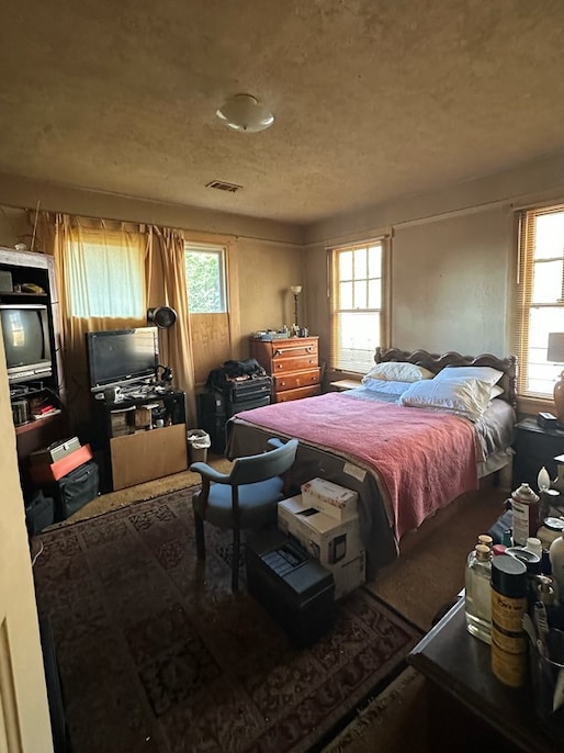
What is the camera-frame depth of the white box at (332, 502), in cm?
202.7
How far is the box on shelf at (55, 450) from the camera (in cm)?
290.2
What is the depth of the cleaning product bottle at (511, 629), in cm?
76.7
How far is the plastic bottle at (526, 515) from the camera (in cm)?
116.6
